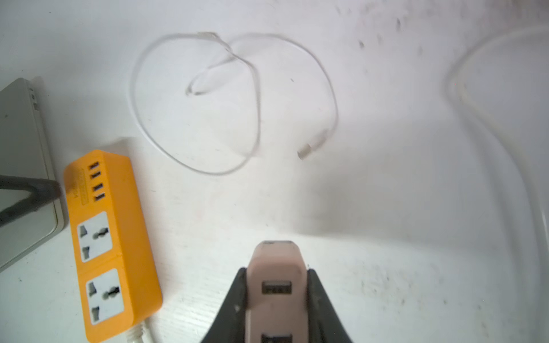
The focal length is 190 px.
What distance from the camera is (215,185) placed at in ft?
0.694

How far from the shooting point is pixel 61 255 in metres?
0.220

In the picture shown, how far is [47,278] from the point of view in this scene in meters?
0.217

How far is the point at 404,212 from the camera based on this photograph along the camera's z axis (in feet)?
0.598

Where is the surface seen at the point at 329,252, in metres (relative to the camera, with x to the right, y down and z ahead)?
(0.054, 0.073, 0.185)

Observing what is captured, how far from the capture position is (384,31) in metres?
0.219

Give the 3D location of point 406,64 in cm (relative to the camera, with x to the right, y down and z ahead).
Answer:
(14.3, -10.7, 20.8)

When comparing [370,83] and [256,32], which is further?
[256,32]

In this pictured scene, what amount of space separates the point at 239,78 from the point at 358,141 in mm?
153

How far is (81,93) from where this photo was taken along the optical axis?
260 mm

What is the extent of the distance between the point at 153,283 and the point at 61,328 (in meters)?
0.118

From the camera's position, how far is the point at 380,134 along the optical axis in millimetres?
198

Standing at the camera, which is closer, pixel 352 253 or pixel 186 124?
pixel 352 253

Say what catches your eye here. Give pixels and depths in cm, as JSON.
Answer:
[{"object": "laptop charger", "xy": [275, 260], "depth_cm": 7.5}]

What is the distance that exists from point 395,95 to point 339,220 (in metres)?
0.136

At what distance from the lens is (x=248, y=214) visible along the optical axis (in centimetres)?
20.1

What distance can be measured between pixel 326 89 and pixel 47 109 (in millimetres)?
374

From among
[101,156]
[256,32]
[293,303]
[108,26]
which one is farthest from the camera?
[108,26]
